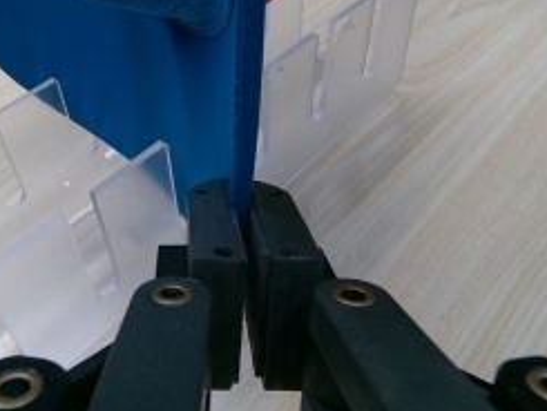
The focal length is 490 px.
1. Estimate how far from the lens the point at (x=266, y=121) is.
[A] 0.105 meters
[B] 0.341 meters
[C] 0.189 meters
C
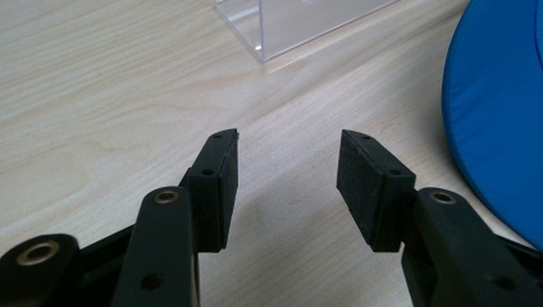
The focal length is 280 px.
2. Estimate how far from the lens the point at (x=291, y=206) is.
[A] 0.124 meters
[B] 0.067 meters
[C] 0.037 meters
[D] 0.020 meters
A
